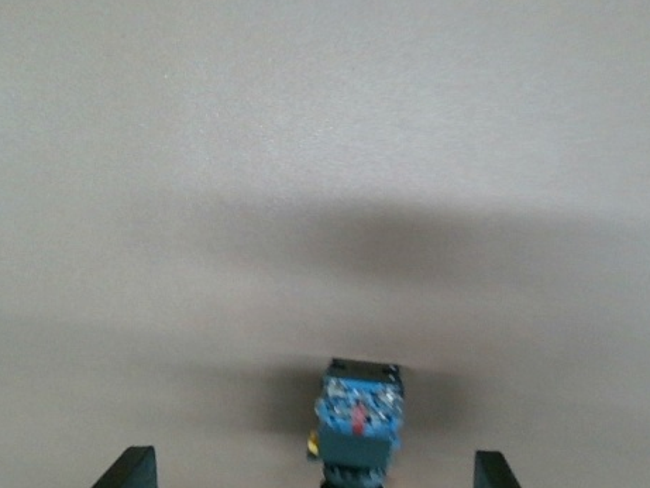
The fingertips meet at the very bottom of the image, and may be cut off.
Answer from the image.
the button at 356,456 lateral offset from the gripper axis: Right 1 cm
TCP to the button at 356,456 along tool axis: 6 cm
